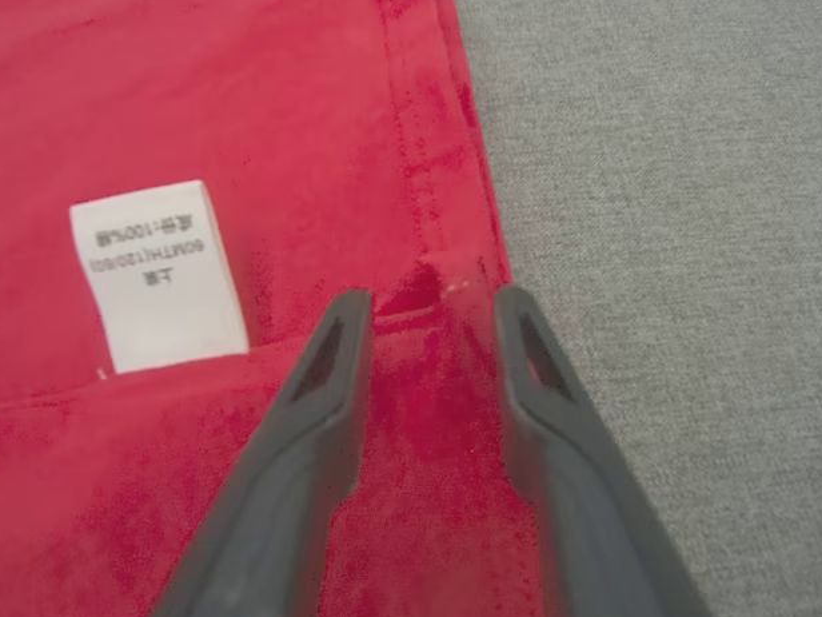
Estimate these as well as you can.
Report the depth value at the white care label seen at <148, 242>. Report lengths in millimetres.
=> 128 mm.
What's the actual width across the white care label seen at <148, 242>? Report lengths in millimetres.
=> 26 mm.
